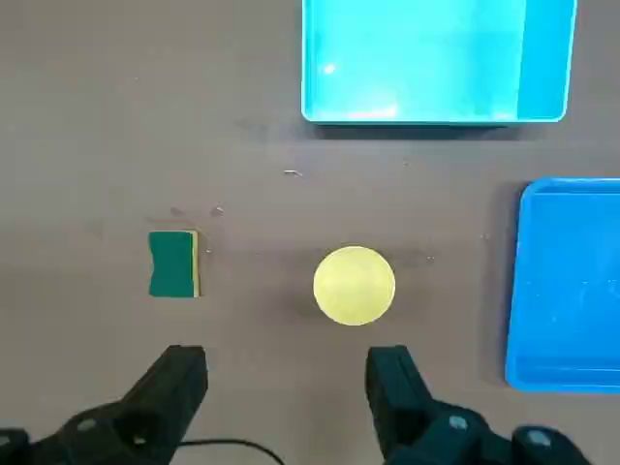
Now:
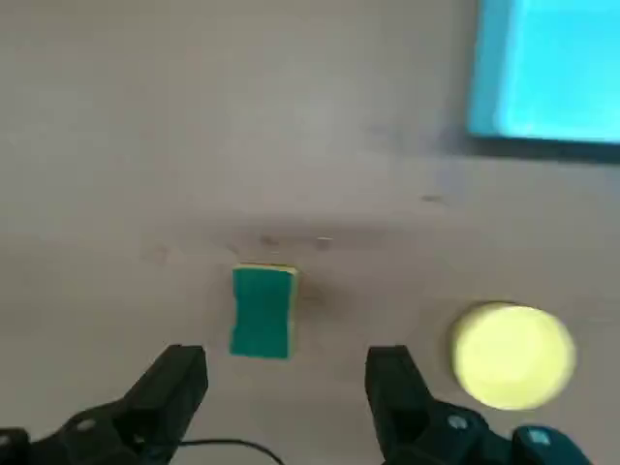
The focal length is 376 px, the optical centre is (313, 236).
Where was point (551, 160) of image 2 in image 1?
[372, 140]
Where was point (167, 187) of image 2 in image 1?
[99, 176]
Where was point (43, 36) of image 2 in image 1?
[1, 72]
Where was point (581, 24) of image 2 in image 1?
[378, 43]
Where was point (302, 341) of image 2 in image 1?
[207, 285]
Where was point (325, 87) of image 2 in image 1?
[205, 98]
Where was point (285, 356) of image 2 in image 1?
[192, 295]
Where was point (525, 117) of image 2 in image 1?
[348, 110]
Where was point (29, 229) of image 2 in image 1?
[1, 213]
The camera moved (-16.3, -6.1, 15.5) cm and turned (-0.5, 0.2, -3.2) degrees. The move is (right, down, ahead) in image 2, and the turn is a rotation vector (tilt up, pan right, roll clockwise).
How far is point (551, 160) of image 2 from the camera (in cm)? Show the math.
Same point in image 1: (372, 140)
Lens distortion: small
With the camera's turn undone = (372, 140) rotated by (0.5, -0.2, 3.2) degrees = (376, 140)
Parallax in x = 376 - 551 = -175 px
Pixels from centre = 376 - 313 = 63 px
Depth = (focal length * move right - pixels from centre * move ahead) / parallax = (376 * (-16.3) - 63 * 15.5) / (-175) = (-6128.8 - 976.5) / (-175) = -7105.3 / (-175) = 40.6 cm
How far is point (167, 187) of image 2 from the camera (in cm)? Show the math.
Same point in image 1: (99, 176)
Lens distortion: small
With the camera's turn undone = (99, 176) rotated by (0.5, -0.2, 3.2) degrees = (101, 161)
Parallax in x = 101 - 167 = -66 px
Pixels from centre = 101 - 313 = -212 px
Depth = (focal length * move right - pixels from centre * move ahead) / parallax = (376 * (-16.3) - (-212) * 15.5) / (-66) = (-6128.8 - (-3286)) / (-66) = -2842.8 / (-66) = 43.1 cm
